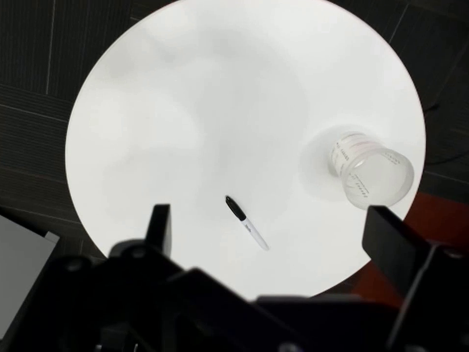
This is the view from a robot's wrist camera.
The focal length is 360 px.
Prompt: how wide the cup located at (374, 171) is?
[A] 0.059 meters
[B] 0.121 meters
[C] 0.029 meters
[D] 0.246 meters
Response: [B]

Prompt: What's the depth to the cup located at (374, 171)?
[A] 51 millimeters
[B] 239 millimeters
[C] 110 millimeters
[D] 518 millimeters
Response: [D]

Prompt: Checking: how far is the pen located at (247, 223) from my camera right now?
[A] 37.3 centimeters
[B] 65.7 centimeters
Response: [B]

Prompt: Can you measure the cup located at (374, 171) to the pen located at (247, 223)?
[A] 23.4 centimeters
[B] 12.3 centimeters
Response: [A]

